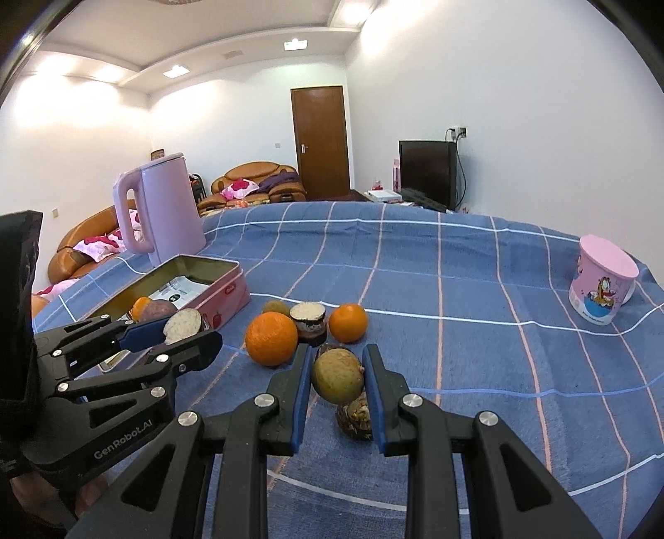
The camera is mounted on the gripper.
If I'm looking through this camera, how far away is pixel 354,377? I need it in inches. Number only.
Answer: 4.0
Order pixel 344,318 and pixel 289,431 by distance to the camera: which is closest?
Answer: pixel 289,431
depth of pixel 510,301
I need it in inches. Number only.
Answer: 9.8
